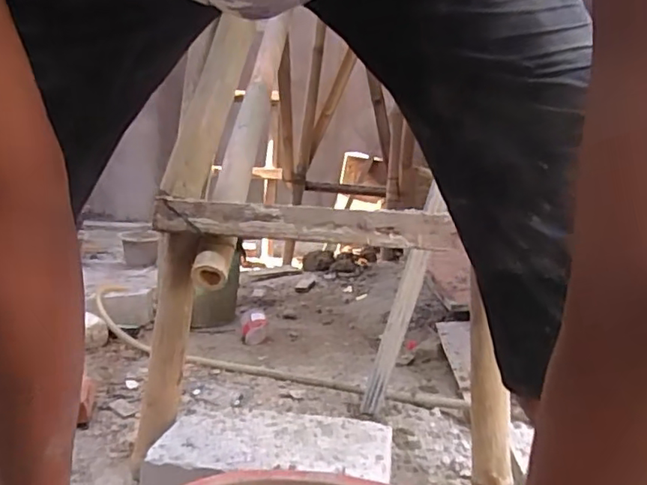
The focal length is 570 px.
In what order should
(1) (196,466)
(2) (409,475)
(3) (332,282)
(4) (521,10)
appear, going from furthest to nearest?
1. (3) (332,282)
2. (2) (409,475)
3. (1) (196,466)
4. (4) (521,10)

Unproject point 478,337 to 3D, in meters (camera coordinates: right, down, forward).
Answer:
(0.233, 0.142, 0.871)

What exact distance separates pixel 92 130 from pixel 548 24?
39.6 centimetres

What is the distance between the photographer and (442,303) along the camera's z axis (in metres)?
1.779

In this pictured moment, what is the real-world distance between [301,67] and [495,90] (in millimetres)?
2418

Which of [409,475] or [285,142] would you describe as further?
[285,142]

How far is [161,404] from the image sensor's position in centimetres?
91.6

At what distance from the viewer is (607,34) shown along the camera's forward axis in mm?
257

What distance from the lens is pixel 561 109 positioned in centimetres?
42.2

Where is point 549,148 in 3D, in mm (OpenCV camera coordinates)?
(171, -71, 436)

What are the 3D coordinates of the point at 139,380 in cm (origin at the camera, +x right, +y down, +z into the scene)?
(-44.0, 32.9, 136.8)

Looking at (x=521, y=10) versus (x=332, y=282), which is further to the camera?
(x=332, y=282)

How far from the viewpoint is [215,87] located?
905 millimetres

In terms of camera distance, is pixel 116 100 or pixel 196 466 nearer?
pixel 116 100

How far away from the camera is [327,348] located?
165.4cm

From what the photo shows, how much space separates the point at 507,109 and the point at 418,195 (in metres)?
2.450

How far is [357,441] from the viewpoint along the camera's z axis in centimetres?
86.2

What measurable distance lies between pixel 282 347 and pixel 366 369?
0.359m

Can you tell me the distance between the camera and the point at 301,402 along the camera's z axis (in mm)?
1248

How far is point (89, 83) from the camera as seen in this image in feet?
1.614

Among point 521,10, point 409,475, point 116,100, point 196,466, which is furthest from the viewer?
point 409,475

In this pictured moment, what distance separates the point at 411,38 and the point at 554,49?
0.124m

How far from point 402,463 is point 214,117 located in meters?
0.669
